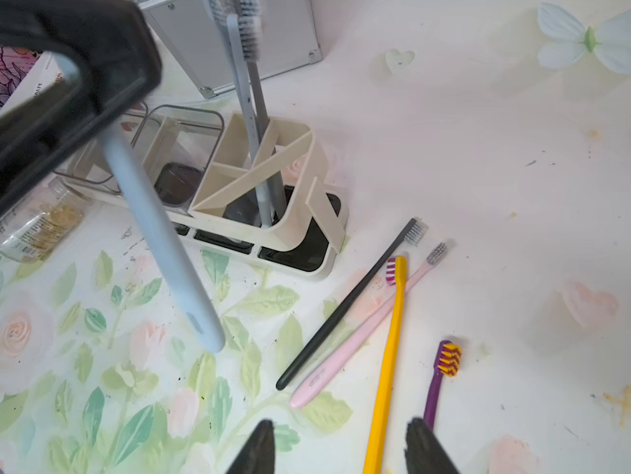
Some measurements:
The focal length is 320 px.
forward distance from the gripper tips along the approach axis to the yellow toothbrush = 119 mm
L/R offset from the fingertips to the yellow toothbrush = right: 34 mm
